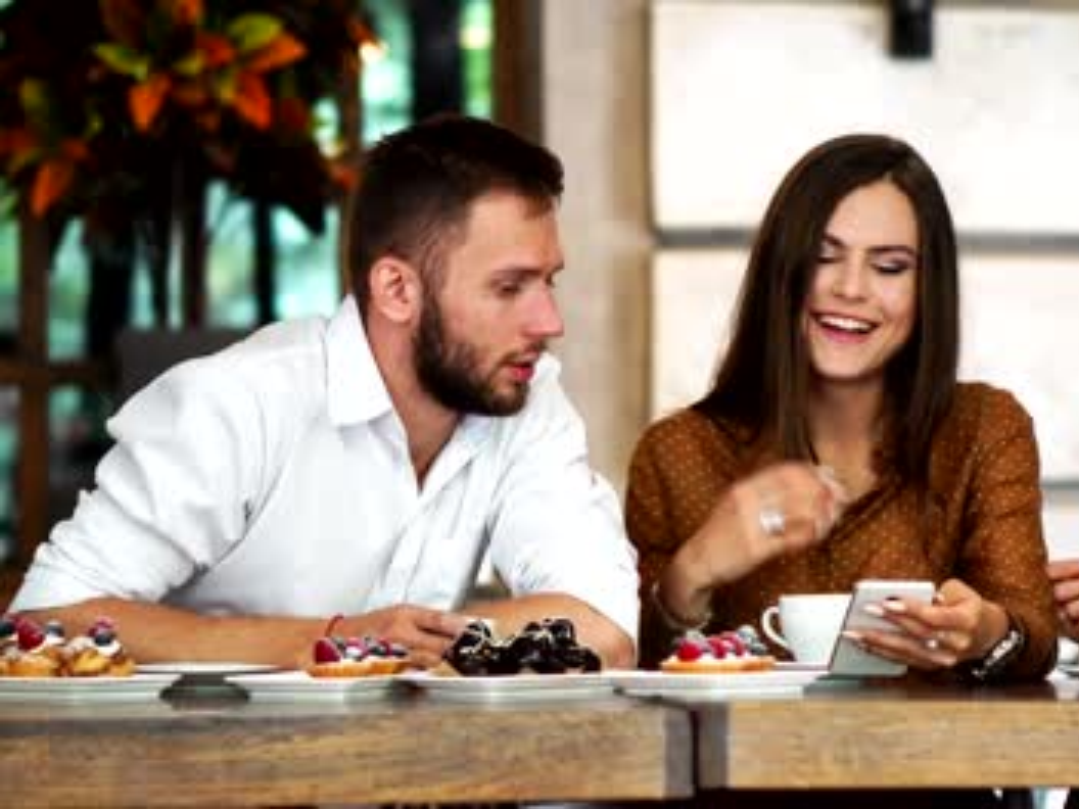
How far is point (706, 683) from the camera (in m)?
2.252
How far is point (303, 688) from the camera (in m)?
2.268
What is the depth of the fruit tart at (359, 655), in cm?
233.4
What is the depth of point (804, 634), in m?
2.562
